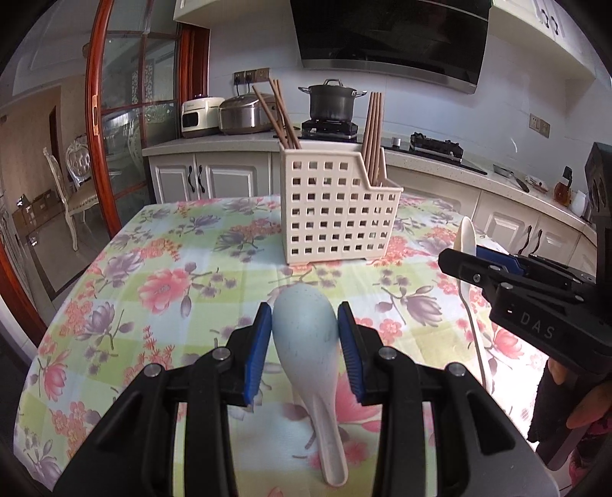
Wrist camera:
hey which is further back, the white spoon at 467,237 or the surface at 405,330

the surface at 405,330

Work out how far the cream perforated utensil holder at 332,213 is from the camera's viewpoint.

27.1 centimeters

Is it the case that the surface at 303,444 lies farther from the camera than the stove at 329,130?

nope

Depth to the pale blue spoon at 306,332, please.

11.2 centimeters

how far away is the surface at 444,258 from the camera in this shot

14.8 centimeters

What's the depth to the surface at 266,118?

102.6 centimeters

